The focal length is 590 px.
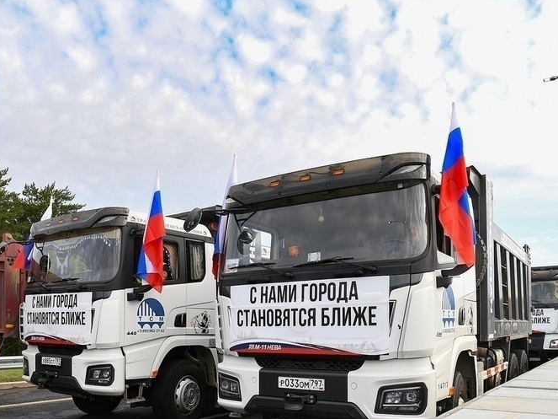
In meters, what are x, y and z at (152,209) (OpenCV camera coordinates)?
(-1.48, 0.00, 6.88)

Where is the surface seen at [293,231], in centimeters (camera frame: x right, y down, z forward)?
(13, 20, 531)

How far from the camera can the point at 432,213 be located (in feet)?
16.0

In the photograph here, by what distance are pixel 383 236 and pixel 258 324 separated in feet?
4.47

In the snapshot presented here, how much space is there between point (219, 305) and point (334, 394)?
153cm

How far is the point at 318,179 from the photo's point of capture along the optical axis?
529 cm

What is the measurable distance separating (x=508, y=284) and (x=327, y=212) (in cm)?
504

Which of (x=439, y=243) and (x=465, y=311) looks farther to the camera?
(x=465, y=311)

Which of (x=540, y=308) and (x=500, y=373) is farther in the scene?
(x=540, y=308)

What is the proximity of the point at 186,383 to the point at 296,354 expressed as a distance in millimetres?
2933

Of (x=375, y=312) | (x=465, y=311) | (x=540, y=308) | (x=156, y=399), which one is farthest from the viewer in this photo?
(x=540, y=308)

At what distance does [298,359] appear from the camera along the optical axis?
506cm

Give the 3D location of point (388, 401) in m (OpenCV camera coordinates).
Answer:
(0.84, 1.48, 4.55)

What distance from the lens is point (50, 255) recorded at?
24.7ft

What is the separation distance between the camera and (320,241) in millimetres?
5140

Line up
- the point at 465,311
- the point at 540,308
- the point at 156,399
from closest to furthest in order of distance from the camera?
the point at 465,311
the point at 156,399
the point at 540,308

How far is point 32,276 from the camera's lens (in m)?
7.75

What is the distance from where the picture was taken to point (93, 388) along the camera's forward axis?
6.57 metres

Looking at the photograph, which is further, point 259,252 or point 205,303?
point 205,303

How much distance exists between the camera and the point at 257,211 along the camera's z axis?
5654mm

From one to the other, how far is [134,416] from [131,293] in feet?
8.44

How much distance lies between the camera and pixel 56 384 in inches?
274

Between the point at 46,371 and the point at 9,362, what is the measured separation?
604 cm
